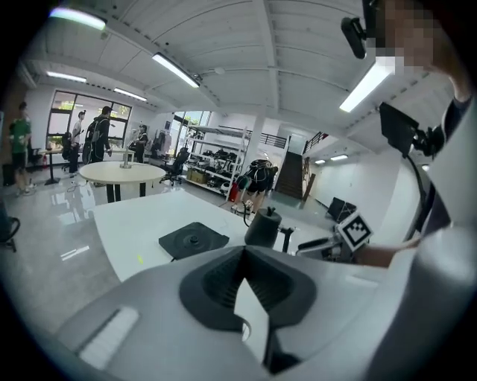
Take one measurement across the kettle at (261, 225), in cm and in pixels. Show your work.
Physical size: about 10.9 cm
Endpoints: (251, 223), (278, 230)
Size in the image = sqrt((278 - 251)^2 + (230 - 223)^2) = 28 px
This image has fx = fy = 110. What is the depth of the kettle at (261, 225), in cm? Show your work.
Distance from the camera = focal length * physical size / size in the image = 110 * 10.9 / 28 = 42.8 cm
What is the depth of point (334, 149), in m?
3.312
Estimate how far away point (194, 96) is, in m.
2.850
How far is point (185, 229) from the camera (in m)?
0.385
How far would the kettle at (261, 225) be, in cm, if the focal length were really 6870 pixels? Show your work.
Distance from the camera = focal length * physical size / size in the image = 6870 * 10.9 / 28 = 2674.4 cm
